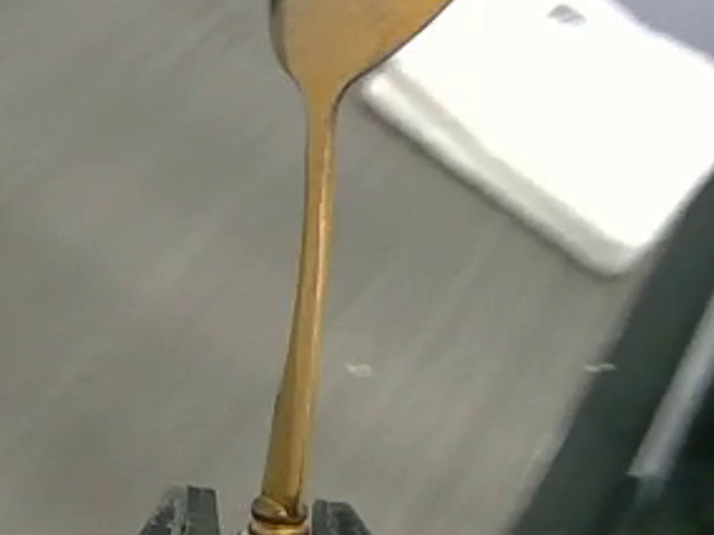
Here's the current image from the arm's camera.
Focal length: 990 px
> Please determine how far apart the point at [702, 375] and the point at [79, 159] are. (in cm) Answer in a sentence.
It's about 34.1 cm.
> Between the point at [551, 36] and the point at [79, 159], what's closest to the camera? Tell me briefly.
The point at [79, 159], it seems.
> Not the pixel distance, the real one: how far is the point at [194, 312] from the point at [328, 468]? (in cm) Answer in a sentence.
I get 9.8 cm.
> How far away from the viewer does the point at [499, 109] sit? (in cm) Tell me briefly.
Looks like 57.6 cm.
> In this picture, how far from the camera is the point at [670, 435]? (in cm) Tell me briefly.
Depth: 49.8 cm.
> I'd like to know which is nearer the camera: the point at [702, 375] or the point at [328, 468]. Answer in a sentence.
The nearer one is the point at [328, 468].
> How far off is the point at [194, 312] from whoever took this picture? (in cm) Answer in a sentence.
Its depth is about 46.4 cm.
